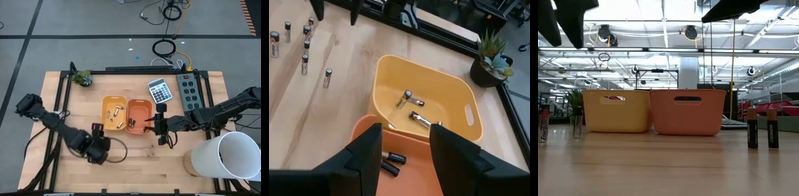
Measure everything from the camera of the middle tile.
(1) The orange tray at (405, 167) — depth? Measure in mm. A rough figure will do. Return JSON.
Solution: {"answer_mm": 320}
(2) Looking at this wrist-camera photo, should the end effector go up or down to be pointed right at the orange tray at (405, 167)? Return JSON.
Solution: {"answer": "down"}
